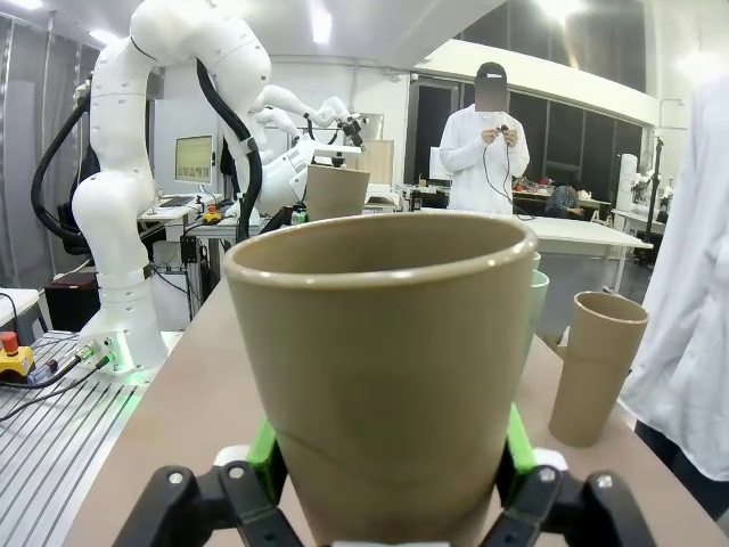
### Estimate the distance between the camera and the cup at pixel (382,365). Round it. Tell me briefly.
That's 7 cm.

### When you look at this picture and think about how far things are from the camera, which would you say is nearer, the surface at (623,323) or the surface at (95,419)? Tell me briefly.
That's the surface at (623,323).

### Is the surface at (292,413) nearer to the camera than the surface at (300,243), or the other way round? Tell me briefly.
I'd say the surface at (292,413).

### Range to the surface at (530,25)? Round it. Tell me briefly.
That's 518 cm.

### Need to know the nearer one: the surface at (161,319) or the surface at (78,66). Tell me briefly.
The surface at (161,319) is nearer the lens.

### How far is the cup at pixel (382,365) away from the surface at (161,319)? Round it. Tell me briefly.
267 cm

